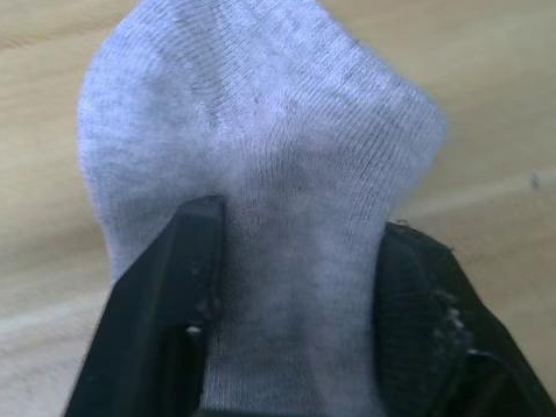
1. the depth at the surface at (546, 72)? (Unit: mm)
About 125 millimetres from the camera.
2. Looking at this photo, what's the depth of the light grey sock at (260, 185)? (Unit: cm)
It's roughly 9.5 centimetres from the lens.
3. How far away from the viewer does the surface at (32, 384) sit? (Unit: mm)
It's about 95 millimetres away.
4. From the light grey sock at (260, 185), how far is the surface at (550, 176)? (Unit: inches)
Roughly 3.0 inches in a straight line.
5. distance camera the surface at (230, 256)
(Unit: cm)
Roughly 9.1 centimetres.
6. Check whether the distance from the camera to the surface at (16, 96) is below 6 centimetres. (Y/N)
N.
